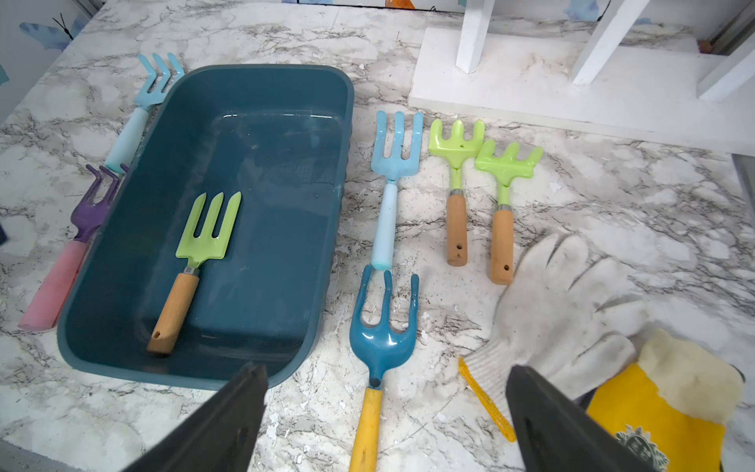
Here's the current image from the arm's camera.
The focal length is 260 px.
* **range to the yellow-and-black glove at column 662, row 412:** 23.0 cm
* **sensor-to-pale blue fork at column 394, row 183 distance:** 33.6 cm
* **distance from camera to the dark blue rake at column 381, row 339:** 27.7 cm
* **the storage box at column 265, row 183 long side:** 35.4 cm
* **estimated depth of the white knit glove at column 559, row 310:** 27.6 cm
